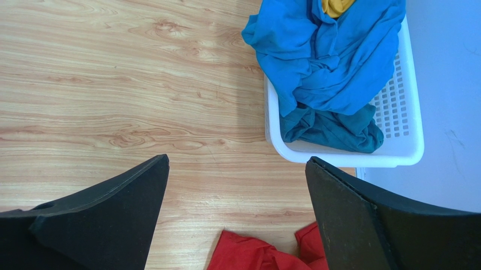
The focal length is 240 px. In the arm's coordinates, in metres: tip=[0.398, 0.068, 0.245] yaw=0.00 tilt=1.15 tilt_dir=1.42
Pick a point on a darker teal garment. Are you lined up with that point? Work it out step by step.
Darker teal garment: at (336, 130)
Spot straight below the gripper: (190, 181)
Error right in the picture ~ 0.198 m
Error up in the picture ~ 0.072 m
Picture right, in the arm's axes = (cos(yaw), sin(yaw)) = (cos(0.00), sin(0.00)) = (1.000, 0.000)
Picture up, in the arm's axes = (-sin(yaw), cos(yaw)) = (0.000, 1.000)
Move = error right * picture right + error up * picture up = 0.198 * (1.000, 0.000) + 0.072 * (0.000, 1.000) = (0.198, 0.072) m
Goal = tip + move = (0.398, 0.068) + (0.198, 0.072) = (0.596, 0.140) m
Length of the move = sqrt(0.198**2 + 0.072**2) = 0.211 m
Lined up (within 0.02 m)? 0.211 >= 0.02, so no
